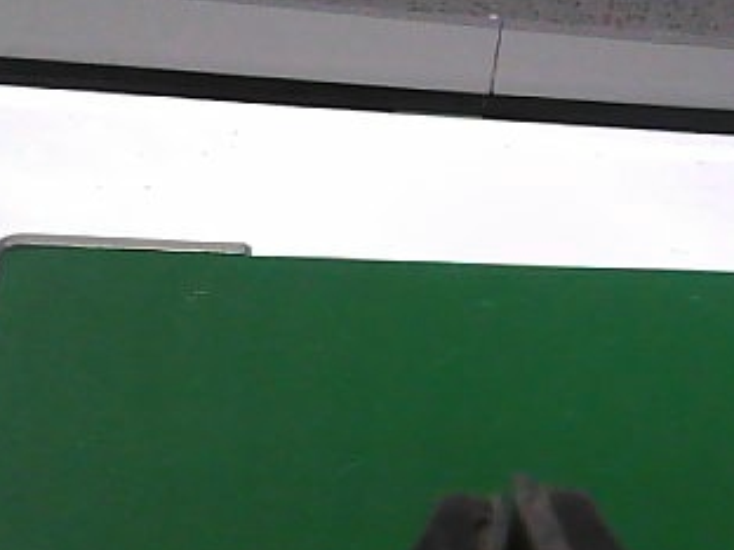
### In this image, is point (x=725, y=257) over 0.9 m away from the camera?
no

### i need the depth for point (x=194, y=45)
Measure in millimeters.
548 mm or so.

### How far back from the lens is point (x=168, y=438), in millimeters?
Point (x=168, y=438) sits about 328 mm away.

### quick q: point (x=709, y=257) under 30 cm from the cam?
no

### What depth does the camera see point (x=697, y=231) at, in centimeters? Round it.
The depth is 51 cm.

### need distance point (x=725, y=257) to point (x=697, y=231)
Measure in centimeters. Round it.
That's roughly 2 cm.

